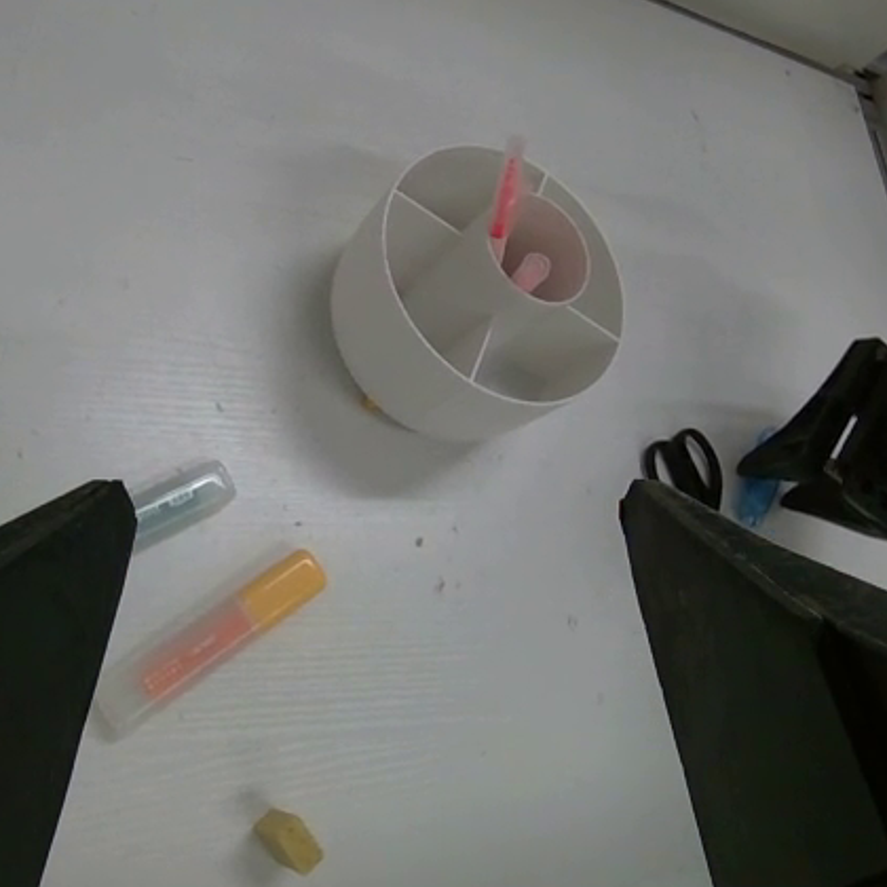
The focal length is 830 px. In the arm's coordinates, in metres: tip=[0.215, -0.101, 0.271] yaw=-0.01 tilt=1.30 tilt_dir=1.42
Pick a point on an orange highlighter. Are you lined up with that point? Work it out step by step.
Orange highlighter: at (172, 659)
Going straight down, the gripper lands at: (135, 642)
Gap right in the image: about 0.015 m
Gap up in the image: about -0.009 m
Image right, in the arm's axes = (cos(yaw), sin(yaw)) = (cos(-0.01), sin(-0.01)) = (1.000, -0.010)
Image up, in the arm's axes = (-sin(yaw), cos(yaw)) = (0.010, 1.000)
Move = gap right * image right + gap up * image up = 0.015 * (1.000, -0.010) + (-0.009) * (0.010, 1.000) = (0.015, -0.009) m
New position = tip + move = (0.215, -0.101) + (0.015, -0.009) = (0.230, -0.110) m
Distance to move = sqrt(0.015^2 + (-0.009)^2) = 0.017 m
Lined up (within 0.02 m)? 0.017 < 0.02, so yes
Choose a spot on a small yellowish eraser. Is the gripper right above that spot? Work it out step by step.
Small yellowish eraser: at (279, 828)
Going straight down, the gripper lands at: (135, 642)
Gap right in the image: about 0.067 m
Gap up in the image: about -0.078 m
Image right, in the arm's axes = (cos(yaw), sin(yaw)) = (cos(-0.01), sin(-0.01)) = (1.000, -0.010)
Image up, in the arm's axes = (-sin(yaw), cos(yaw)) = (0.010, 1.000)
Move = gap right * image right + gap up * image up = 0.067 * (1.000, -0.010) + (-0.078) * (0.010, 1.000) = (0.066, -0.079) m
New position = tip + move = (0.215, -0.101) + (0.066, -0.079) = (0.281, -0.180) m
Distance to move = sqrt(0.066^2 + (-0.079)^2) = 0.103 m
Lined up (within 0.02 m)? 0.103 >= 0.02, so no
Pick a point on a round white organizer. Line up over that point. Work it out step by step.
Round white organizer: at (467, 357)
Going straight down, the gripper lands at: (135, 642)
Gap right in the image: about 0.130 m
Gap up in the image: about 0.132 m
Image right, in the arm's axes = (cos(yaw), sin(yaw)) = (cos(-0.01), sin(-0.01)) = (1.000, -0.010)
Image up, in the arm's axes = (-sin(yaw), cos(yaw)) = (0.010, 1.000)
Move = gap right * image right + gap up * image up = 0.130 * (1.000, -0.010) + 0.132 * (0.010, 1.000) = (0.131, 0.131) m
New position = tip + move = (0.215, -0.101) + (0.131, 0.131) = (0.346, 0.030) m
Distance to move = sqrt(0.131^2 + 0.131^2) = 0.185 m
Lined up before moving (within 0.02 m)? 0.185 >= 0.02, so no
